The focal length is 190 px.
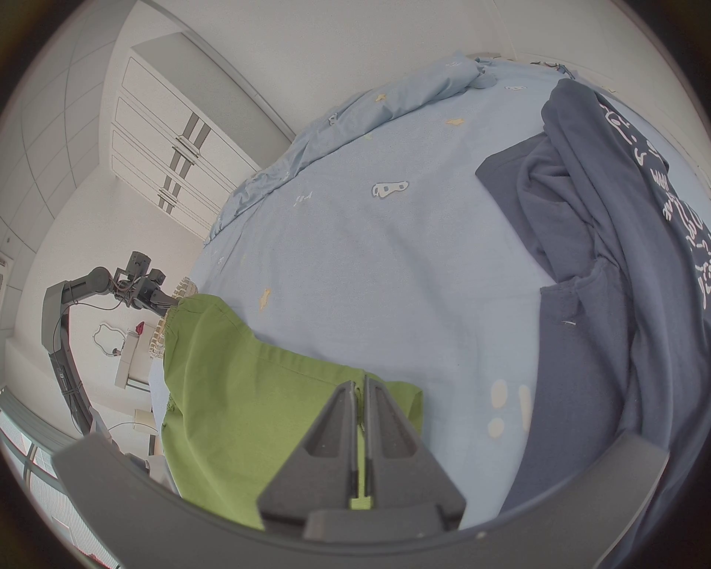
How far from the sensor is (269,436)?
4.92 inches

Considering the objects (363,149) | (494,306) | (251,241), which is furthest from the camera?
(251,241)

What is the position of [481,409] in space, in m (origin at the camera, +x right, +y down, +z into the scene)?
(0.073, 0.071, 0.084)

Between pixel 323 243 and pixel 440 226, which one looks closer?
pixel 440 226

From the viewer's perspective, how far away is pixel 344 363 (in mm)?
149

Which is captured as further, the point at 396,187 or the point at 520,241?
the point at 396,187

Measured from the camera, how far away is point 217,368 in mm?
192

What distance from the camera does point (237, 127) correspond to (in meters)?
0.943

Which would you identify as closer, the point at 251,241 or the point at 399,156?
the point at 399,156

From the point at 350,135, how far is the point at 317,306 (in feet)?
1.612

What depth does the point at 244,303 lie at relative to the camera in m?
0.300

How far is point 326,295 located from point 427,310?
105 millimetres

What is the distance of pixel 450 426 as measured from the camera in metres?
0.089

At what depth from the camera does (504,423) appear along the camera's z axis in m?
0.073

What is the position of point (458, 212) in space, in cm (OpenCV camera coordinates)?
(9.7, -6.8, 15.9)

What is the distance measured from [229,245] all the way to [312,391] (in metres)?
0.662

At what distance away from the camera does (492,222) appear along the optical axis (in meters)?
0.136

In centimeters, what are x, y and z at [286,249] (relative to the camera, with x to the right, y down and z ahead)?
(-11.1, -5.8, 30.2)

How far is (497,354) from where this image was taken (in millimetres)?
95

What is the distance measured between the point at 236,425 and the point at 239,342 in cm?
10.0

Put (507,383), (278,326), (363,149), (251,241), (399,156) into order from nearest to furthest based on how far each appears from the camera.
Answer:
(507,383), (278,326), (399,156), (363,149), (251,241)

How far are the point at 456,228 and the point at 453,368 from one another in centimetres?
11.5

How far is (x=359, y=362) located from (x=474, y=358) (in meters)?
0.082
